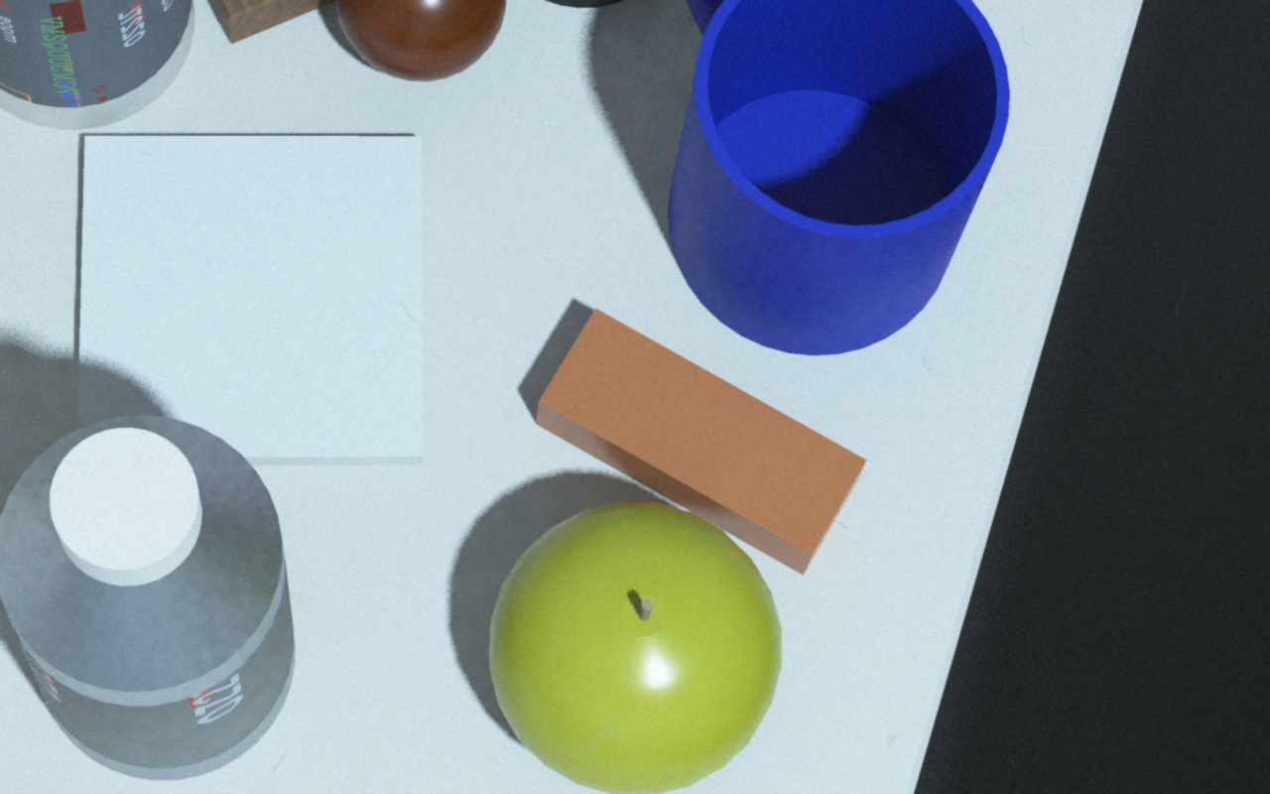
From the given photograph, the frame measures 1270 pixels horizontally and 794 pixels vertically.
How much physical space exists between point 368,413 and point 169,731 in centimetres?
10.9

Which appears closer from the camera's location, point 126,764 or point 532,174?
point 126,764

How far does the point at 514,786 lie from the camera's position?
840mm

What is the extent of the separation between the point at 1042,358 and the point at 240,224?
0.923 metres

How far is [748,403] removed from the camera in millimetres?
853

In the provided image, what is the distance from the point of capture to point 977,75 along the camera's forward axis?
82.7 cm

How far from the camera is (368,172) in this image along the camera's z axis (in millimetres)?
877

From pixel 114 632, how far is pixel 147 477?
0.039 metres

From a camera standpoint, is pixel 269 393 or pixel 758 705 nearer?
pixel 758 705

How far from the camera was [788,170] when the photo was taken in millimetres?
888

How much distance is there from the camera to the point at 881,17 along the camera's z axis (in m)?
0.847

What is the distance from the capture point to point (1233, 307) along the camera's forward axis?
175.9 cm

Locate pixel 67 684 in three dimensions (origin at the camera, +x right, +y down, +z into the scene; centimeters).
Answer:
(-12.2, 6.2, 75.5)

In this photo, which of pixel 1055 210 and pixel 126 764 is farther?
pixel 1055 210

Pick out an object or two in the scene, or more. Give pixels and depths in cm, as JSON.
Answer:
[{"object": "tile", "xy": [257, 292], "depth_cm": 86.6}]

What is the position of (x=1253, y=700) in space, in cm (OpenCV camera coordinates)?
(29.9, 14.7, 169.8)

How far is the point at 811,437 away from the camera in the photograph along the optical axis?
851 mm

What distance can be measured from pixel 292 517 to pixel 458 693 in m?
0.060
